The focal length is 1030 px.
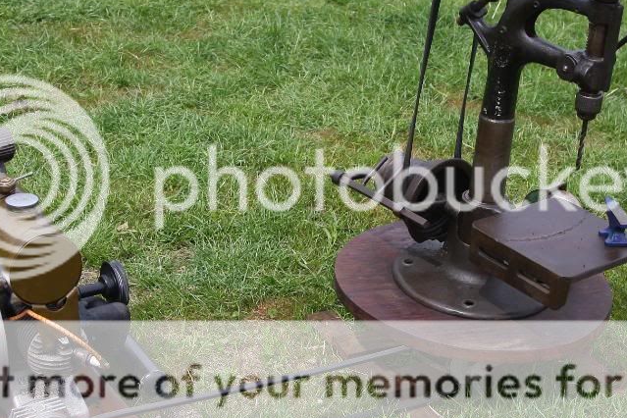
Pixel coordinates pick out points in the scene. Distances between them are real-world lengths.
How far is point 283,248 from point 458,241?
0.91m

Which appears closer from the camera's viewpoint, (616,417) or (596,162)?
(616,417)

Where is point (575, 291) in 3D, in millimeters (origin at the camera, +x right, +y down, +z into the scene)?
(743, 235, 2948)

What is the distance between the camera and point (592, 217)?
284 centimetres

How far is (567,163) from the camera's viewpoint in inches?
171

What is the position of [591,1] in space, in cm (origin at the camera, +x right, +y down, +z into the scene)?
(64, -48, 241)

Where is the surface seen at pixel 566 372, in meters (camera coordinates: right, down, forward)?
(0.73, 0.47, 2.98)

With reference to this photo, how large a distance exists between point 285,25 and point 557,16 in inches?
58.7

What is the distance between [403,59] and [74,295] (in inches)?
113

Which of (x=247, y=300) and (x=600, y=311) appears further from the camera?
(x=247, y=300)

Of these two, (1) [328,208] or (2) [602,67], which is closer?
(2) [602,67]

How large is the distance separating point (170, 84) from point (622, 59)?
7.34 ft

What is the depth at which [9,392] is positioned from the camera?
8.48ft

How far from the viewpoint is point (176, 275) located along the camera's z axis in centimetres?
348

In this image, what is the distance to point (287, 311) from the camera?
11.0 feet

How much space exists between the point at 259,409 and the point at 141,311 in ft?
1.99

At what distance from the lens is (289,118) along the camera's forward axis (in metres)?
4.55

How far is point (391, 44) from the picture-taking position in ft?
17.2

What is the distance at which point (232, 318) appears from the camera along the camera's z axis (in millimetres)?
3290

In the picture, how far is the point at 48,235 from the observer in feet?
8.23

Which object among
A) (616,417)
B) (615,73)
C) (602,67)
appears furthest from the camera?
(615,73)

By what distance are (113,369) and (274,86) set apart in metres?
2.23

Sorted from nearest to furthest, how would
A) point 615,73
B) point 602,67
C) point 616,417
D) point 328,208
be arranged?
point 602,67, point 616,417, point 328,208, point 615,73
